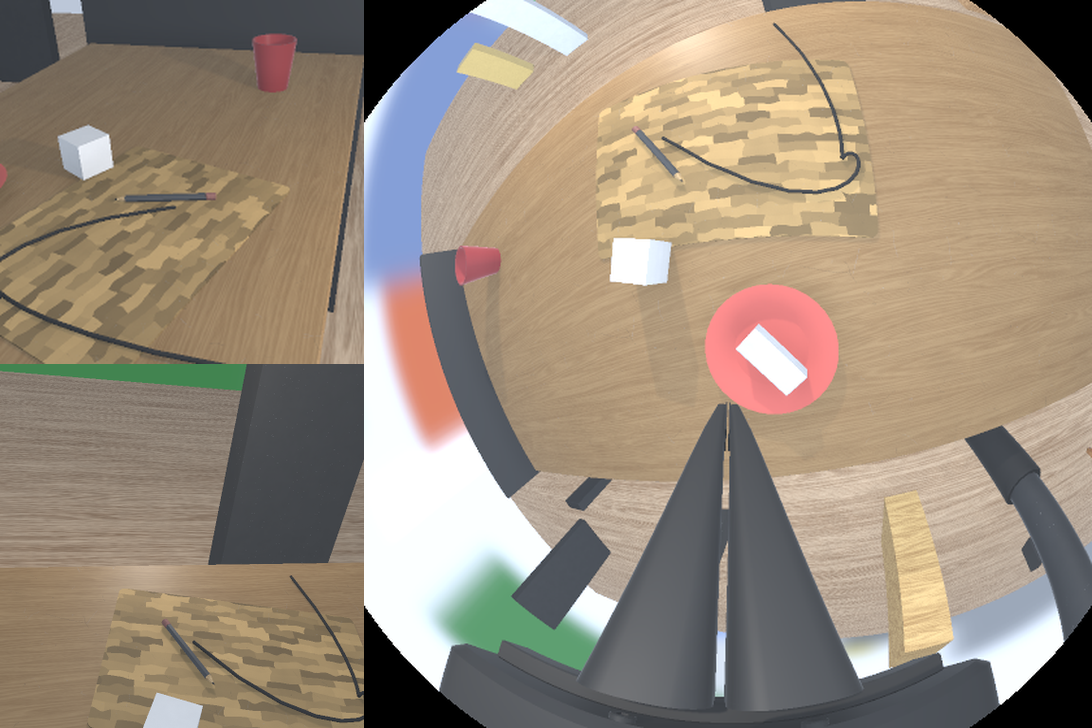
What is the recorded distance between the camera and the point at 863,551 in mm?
1365

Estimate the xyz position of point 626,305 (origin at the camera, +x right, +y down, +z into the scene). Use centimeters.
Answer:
(-13.7, -8.1, 34.7)

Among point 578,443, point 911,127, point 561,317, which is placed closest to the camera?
point 911,127

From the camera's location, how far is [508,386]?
20.26 inches

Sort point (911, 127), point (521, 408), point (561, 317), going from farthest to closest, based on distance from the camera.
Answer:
point (521, 408) > point (561, 317) > point (911, 127)

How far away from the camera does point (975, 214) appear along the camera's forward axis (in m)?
0.188

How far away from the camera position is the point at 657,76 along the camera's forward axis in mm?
219

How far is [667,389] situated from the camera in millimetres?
373

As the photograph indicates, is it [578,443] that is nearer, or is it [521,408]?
[578,443]

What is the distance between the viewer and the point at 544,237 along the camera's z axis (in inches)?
13.80

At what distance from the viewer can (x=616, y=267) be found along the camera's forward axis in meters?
0.276

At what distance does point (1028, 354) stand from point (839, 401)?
30.4 centimetres

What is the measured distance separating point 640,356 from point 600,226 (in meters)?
0.198

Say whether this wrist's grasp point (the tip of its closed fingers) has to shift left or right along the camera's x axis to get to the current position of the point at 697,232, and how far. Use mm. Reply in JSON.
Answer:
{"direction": "left", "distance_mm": 35}

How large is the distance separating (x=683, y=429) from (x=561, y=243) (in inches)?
13.91

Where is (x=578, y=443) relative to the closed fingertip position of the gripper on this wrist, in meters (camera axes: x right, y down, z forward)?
(-0.306, 0.141, 0.358)

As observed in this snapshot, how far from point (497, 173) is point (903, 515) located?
3.503 meters

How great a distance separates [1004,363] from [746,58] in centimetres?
52.0

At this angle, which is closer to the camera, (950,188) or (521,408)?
(950,188)

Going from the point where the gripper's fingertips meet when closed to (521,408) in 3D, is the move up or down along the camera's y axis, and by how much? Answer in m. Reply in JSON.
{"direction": "down", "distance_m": 0.082}

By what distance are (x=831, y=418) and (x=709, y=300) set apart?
0.209 meters

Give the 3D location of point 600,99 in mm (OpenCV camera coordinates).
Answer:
(-201, -415, 246)

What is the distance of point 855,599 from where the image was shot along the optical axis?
1.602 meters

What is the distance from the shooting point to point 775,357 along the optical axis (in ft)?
0.924

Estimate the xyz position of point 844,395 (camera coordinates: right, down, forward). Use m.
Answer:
(0.141, 0.039, 0.308)

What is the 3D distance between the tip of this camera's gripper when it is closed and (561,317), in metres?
0.396

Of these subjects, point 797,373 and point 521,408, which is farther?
point 521,408
